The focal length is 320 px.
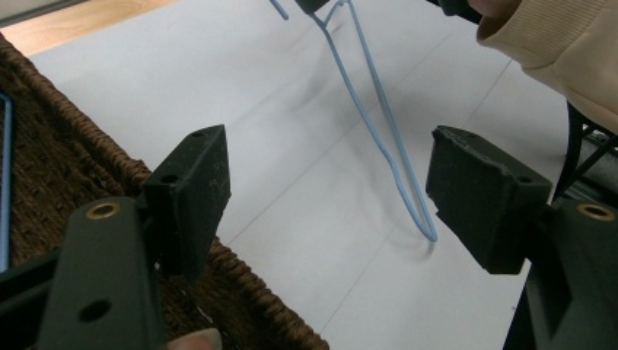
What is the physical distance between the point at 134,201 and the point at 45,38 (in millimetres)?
424

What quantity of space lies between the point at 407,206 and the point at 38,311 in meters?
0.262

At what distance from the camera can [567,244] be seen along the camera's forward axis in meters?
0.064

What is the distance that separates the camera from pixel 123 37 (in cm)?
35.7

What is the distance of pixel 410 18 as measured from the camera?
475 mm

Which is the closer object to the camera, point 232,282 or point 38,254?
point 232,282

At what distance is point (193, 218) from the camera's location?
81 millimetres

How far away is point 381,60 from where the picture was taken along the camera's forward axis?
403 mm

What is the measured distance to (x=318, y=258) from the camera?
0.241 meters

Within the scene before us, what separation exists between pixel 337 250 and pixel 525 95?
343mm

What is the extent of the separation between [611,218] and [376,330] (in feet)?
0.589

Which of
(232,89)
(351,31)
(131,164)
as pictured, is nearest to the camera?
(131,164)

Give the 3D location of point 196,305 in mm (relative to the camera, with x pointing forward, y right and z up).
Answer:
(208, -74, -87)

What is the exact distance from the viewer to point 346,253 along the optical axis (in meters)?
0.247

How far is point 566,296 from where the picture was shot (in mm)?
61

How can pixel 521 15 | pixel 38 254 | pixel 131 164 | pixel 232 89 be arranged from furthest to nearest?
pixel 232 89 > pixel 521 15 > pixel 38 254 > pixel 131 164

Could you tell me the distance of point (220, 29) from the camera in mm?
392

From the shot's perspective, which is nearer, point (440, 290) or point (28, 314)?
point (28, 314)

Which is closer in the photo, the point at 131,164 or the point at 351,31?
the point at 131,164

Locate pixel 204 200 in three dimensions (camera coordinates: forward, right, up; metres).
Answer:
(0.089, -0.029, -0.007)

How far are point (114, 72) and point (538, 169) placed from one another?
1.498 feet

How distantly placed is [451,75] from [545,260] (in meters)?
0.390

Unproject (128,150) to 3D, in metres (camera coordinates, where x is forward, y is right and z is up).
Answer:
(0.272, -0.155, 0.020)
